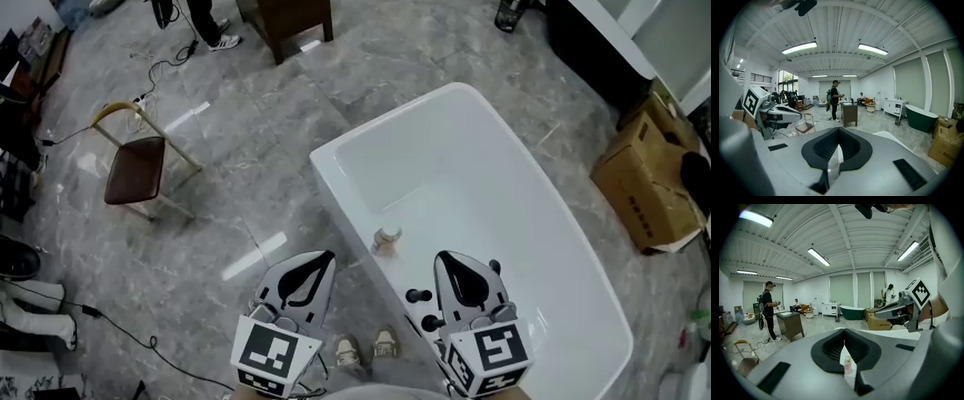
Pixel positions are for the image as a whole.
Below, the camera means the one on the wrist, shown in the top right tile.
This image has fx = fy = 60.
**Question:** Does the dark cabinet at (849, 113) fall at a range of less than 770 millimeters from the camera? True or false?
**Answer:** False.

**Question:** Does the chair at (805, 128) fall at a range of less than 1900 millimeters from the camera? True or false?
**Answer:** True.

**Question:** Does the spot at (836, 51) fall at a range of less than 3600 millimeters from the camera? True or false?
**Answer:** True.

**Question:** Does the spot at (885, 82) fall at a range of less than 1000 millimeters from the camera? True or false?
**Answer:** False.

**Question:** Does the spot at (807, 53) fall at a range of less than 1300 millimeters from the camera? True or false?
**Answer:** False.

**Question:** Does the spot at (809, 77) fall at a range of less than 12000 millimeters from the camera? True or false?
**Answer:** True.

